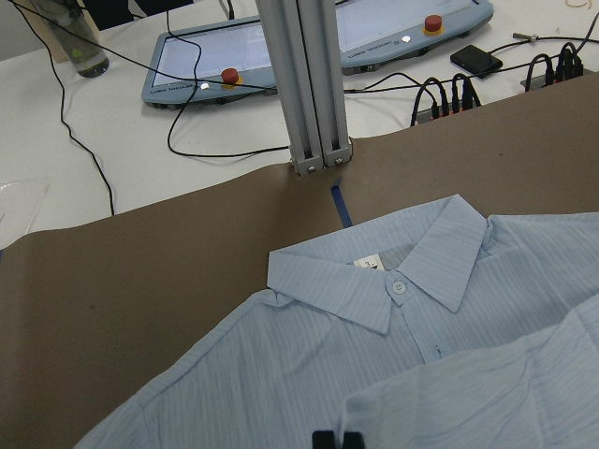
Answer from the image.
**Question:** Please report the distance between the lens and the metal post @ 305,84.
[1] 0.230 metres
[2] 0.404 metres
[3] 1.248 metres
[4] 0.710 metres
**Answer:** 2

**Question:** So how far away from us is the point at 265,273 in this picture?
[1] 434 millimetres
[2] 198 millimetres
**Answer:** 1

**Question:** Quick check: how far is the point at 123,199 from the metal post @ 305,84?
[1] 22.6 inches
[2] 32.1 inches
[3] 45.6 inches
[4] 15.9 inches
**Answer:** 4

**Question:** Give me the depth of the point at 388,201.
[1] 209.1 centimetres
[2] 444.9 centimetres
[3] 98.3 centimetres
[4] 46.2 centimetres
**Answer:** 4

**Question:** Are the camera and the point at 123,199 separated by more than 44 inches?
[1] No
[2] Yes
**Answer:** 1

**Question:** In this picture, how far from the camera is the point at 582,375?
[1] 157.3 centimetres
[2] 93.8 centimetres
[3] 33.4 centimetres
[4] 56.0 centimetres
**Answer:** 3

